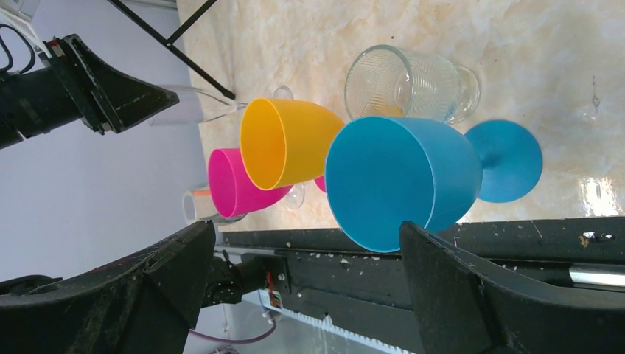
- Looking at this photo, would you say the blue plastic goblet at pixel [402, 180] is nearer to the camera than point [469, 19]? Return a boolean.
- true
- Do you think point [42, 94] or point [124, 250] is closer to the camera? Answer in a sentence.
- In this photo, of point [42, 94] and point [124, 250], the one closer to the camera is point [42, 94].
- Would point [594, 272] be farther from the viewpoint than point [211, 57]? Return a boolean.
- false
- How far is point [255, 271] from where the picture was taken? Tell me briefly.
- Point [255, 271] appears at a camera distance of 64.0 cm.
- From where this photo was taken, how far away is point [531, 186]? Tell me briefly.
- The z-distance from the camera to point [531, 186] is 26.6 cm.
